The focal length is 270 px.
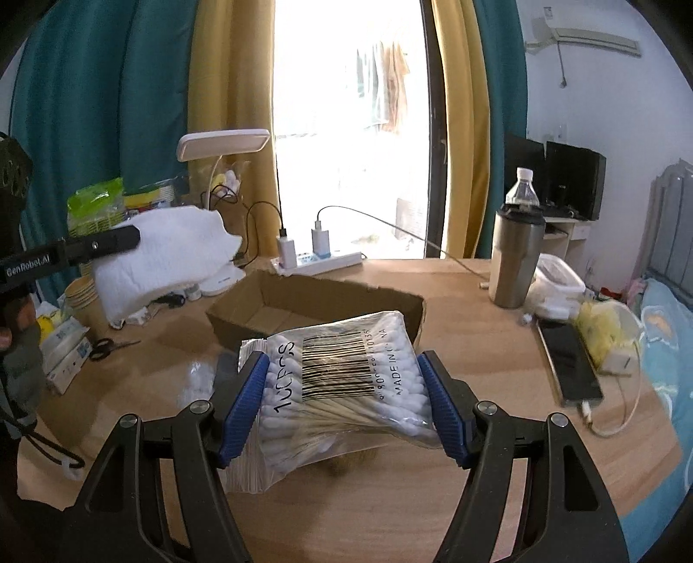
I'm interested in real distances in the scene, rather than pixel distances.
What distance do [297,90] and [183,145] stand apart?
1.634m

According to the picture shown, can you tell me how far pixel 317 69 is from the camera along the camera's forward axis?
4.490 ft

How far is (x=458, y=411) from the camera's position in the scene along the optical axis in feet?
0.232

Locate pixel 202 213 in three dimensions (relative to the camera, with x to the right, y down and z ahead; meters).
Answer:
(-0.123, -0.062, 0.206)

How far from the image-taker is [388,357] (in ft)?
0.339

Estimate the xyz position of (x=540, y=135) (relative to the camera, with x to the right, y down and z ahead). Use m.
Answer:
(1.438, -1.078, 1.314)

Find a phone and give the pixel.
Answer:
(568, 360)

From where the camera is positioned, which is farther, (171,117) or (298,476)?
(171,117)

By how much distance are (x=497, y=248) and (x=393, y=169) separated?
4.791 ft

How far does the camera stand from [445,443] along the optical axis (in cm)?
7.1

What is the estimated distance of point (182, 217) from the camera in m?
0.191

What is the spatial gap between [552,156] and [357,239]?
1652 millimetres

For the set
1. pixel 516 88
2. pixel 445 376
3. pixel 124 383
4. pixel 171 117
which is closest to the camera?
pixel 445 376

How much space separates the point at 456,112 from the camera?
79.2 centimetres

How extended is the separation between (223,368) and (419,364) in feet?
0.804

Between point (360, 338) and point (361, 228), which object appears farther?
point (361, 228)

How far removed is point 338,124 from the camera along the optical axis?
1.565 m

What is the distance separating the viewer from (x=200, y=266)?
18.9cm

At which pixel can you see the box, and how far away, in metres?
[312,303], 0.390 metres

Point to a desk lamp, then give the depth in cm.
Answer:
(223, 145), 33.2 cm
